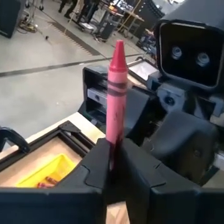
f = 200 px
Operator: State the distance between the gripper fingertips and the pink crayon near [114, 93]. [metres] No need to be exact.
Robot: 0.03 m.
